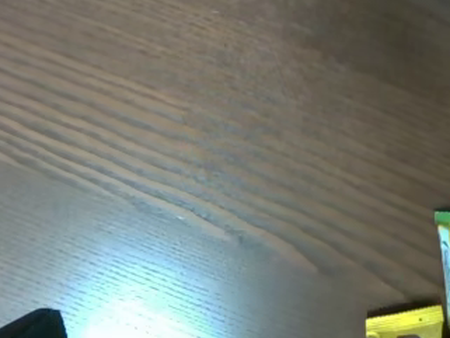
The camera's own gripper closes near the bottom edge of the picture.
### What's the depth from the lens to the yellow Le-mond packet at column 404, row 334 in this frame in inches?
I'd say 12.3 in.

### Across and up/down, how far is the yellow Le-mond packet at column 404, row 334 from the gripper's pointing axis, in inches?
It's 3.6 in right and 6.5 in down in the gripper's frame.

